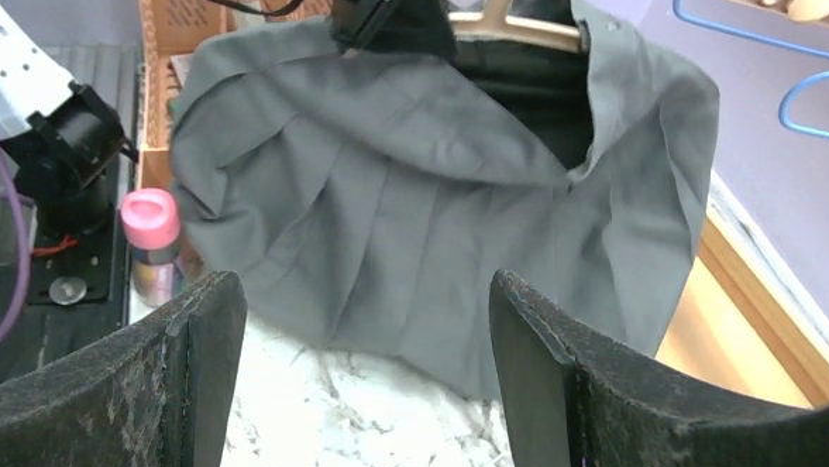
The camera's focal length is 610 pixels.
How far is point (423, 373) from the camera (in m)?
0.56
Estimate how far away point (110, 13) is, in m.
0.76
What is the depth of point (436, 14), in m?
0.39
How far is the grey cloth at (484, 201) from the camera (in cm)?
48.2
